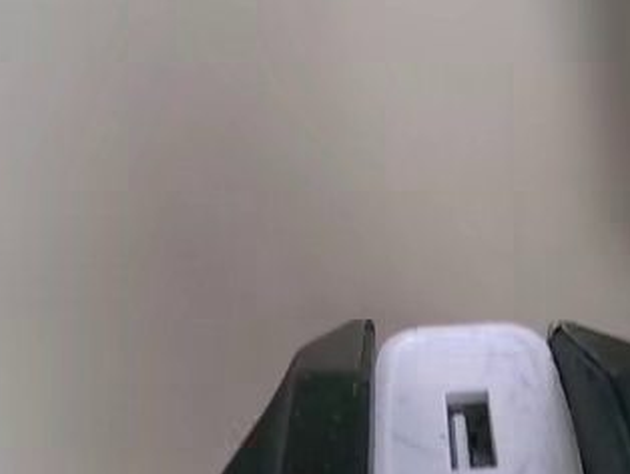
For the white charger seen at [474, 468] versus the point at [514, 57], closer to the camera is the white charger seen at [474, 468].
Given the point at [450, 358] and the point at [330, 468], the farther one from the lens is the point at [450, 358].
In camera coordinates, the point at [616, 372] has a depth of 75 millimeters.
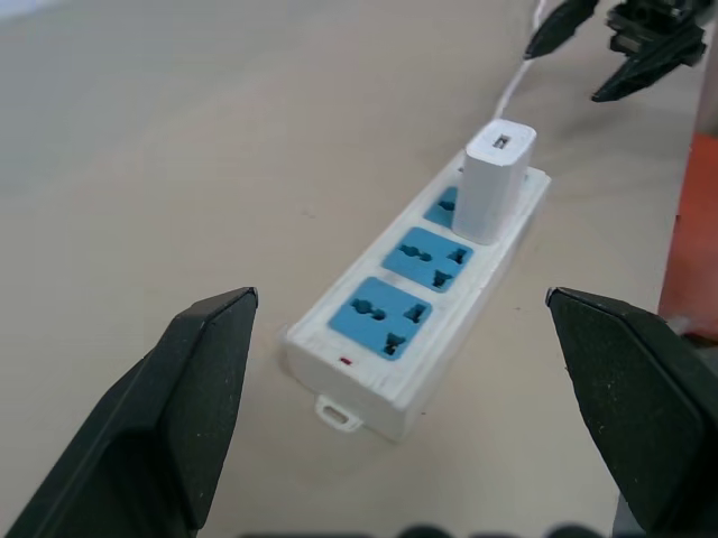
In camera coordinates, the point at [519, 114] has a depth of 355 millimeters.
